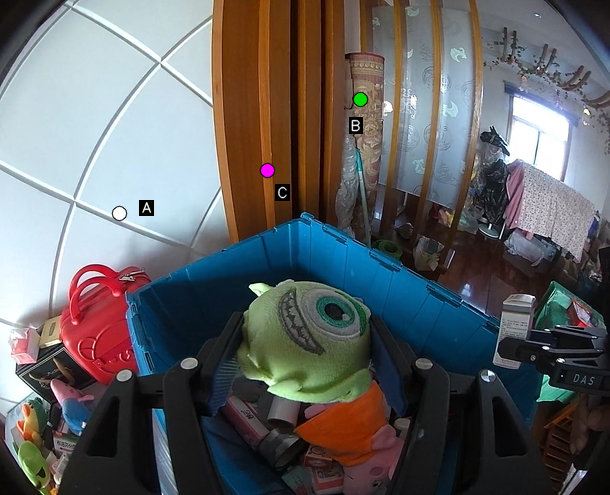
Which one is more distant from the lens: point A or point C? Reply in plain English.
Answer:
Point C lies farther out.
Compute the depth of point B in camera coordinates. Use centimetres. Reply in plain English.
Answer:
Roughly 83.8 cm.
